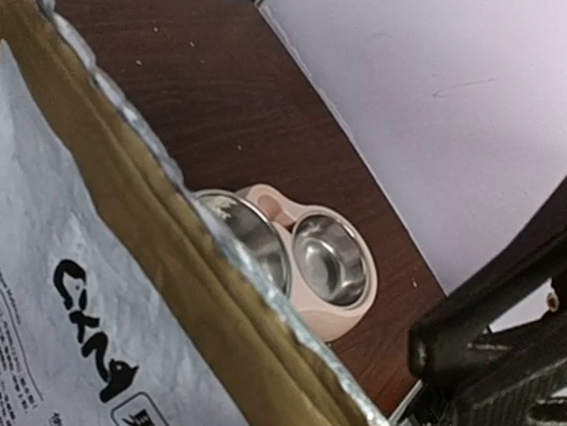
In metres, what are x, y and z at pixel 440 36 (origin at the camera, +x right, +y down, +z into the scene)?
(0.253, -0.293, 0.686)

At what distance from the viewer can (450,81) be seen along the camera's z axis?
2.274ft

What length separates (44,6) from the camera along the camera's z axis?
99 mm

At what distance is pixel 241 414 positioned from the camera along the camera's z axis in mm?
98

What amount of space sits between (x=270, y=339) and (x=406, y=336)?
0.56 metres

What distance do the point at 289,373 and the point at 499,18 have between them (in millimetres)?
711

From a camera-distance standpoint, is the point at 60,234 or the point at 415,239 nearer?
the point at 60,234

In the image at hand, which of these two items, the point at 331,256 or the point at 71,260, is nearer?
the point at 71,260

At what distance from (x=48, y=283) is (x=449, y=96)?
2.303 feet

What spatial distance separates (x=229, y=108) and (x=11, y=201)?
50.6 cm

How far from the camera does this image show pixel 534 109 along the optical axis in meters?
0.62

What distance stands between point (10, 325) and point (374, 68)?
741 mm

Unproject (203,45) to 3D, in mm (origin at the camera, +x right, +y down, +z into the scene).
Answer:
(-120, -252, 654)

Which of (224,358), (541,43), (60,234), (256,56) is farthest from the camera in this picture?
(256,56)

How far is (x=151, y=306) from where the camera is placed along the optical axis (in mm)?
107

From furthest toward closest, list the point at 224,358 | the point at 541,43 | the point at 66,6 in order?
the point at 541,43 > the point at 66,6 > the point at 224,358

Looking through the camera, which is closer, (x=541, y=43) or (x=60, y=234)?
(x=60, y=234)

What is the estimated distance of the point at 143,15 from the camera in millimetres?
606

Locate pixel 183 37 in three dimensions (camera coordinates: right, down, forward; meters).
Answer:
(-0.148, -0.260, 0.637)

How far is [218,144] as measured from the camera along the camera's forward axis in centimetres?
56.6

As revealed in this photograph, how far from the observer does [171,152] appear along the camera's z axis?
1.679ft

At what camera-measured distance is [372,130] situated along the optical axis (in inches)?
31.15

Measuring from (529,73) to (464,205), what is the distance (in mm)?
245
